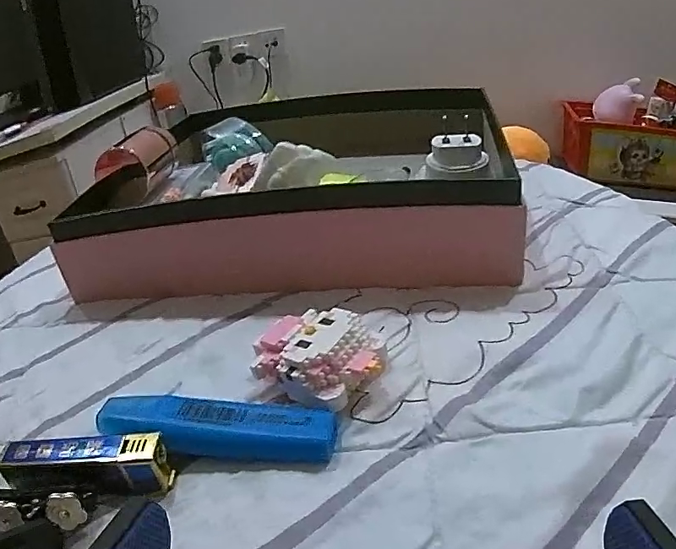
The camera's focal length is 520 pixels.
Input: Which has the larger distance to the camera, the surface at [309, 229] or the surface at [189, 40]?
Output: surface at [189, 40]
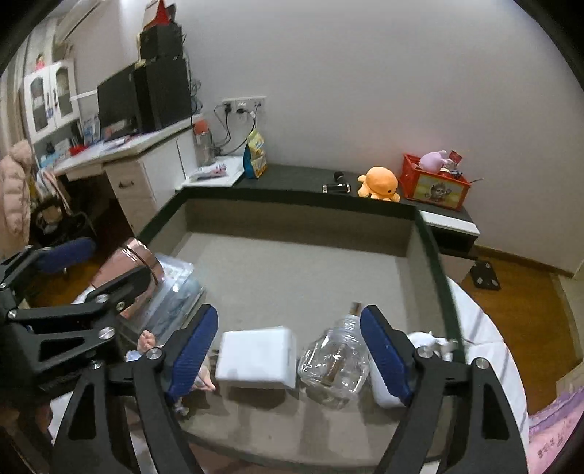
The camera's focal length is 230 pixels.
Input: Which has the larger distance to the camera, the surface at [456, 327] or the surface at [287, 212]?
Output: surface at [287, 212]
